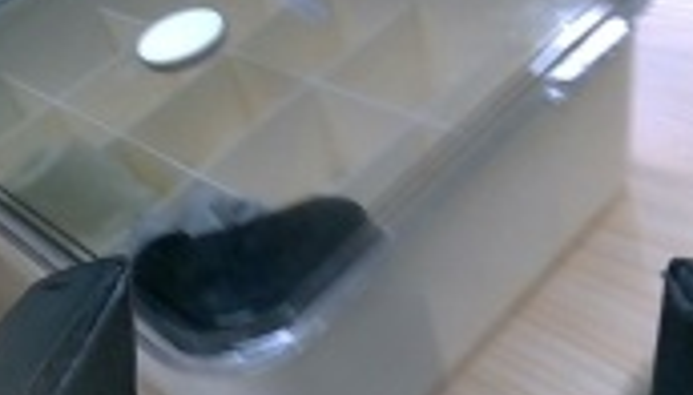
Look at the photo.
The z-distance from the camera to the spot at [340, 126] is 360 millimeters.
Of the spot at [304, 255] and the spot at [489, 70], the one with the larger depth is the spot at [489, 70].
In the real scene, the spot at [384, 360] and the spot at [340, 126] are separated by 133 millimeters, point to point.
From where the picture was taken, the spot at [594, 86] is about 283 millimeters away.
The estimated depth of the spot at [465, 54] from the camera is 376 millimeters.
The distance separating the spot at [304, 255] and the spot at [465, 54] is roughly 173 millimeters.
In camera coordinates, the spot at [384, 360] has a depth of 251 millimeters.
The spot at [594, 86] lies at a distance from the spot at [312, 219] of about 105 millimeters.
